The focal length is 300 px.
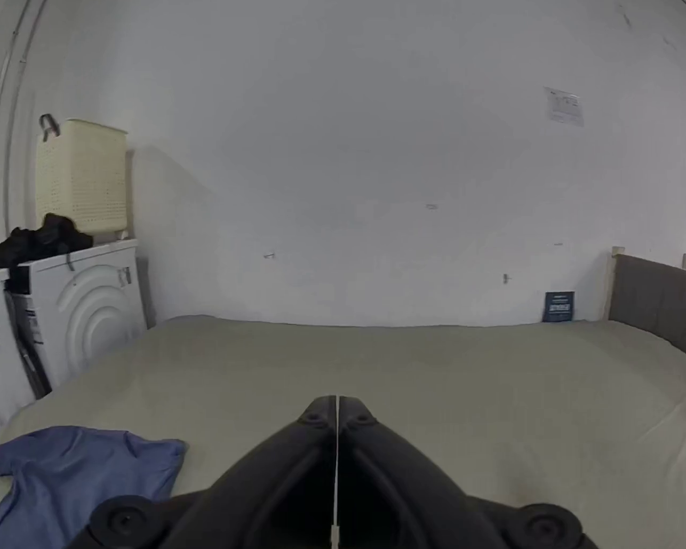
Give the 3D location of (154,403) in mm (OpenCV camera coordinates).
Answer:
(-439, 302, 575)

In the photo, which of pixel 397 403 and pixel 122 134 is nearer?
pixel 397 403

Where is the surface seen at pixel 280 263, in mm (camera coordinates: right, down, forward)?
(-249, -43, 1196)

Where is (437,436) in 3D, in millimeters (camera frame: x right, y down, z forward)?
(186, 318, 523)

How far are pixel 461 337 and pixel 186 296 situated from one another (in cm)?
116.1

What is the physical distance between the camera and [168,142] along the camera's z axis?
1.119m

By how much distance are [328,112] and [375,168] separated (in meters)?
0.292

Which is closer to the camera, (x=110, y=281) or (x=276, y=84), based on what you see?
(x=110, y=281)

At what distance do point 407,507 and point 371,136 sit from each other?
1187mm

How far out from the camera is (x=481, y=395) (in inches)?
25.44

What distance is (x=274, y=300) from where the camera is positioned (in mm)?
1226

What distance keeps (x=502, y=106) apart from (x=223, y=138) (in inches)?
45.96

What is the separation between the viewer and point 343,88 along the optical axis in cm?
105.0

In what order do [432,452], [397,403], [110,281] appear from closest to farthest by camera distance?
[432,452]
[397,403]
[110,281]

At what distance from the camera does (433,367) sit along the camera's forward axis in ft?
2.641

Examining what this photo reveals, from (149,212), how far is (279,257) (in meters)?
0.673

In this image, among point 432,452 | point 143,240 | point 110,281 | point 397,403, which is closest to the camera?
point 432,452

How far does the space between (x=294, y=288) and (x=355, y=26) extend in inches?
45.04

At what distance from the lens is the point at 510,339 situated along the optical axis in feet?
3.194

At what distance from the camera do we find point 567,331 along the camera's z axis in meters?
0.990

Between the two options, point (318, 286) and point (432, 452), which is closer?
point (432, 452)

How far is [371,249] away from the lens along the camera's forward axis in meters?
1.164

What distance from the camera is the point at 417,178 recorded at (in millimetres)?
1104
